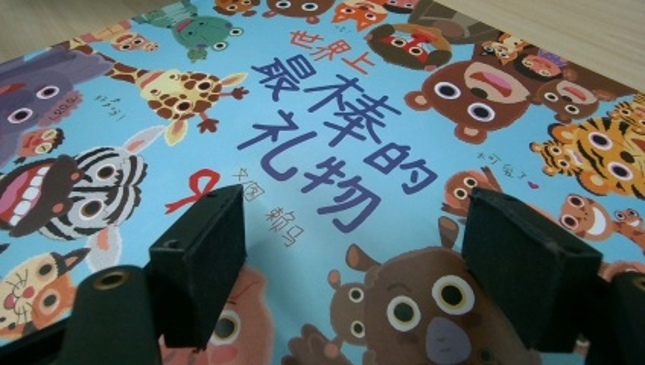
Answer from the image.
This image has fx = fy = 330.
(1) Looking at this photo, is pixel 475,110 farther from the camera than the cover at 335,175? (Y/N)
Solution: Y
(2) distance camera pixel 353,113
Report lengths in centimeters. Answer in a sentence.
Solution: Pixel 353,113 has a depth from the camera of 14.1 centimeters.
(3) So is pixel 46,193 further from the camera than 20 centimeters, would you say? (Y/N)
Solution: N
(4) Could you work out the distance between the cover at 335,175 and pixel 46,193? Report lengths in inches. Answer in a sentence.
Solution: In the real scene, the cover at 335,175 and pixel 46,193 are separated by 4.0 inches, point to point.
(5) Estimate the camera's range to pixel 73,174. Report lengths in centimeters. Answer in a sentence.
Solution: The z-distance from the camera to pixel 73,174 is 12.1 centimeters.
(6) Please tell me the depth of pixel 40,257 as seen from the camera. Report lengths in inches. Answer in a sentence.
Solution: Looking through the camera, pixel 40,257 is about 4.0 inches away.
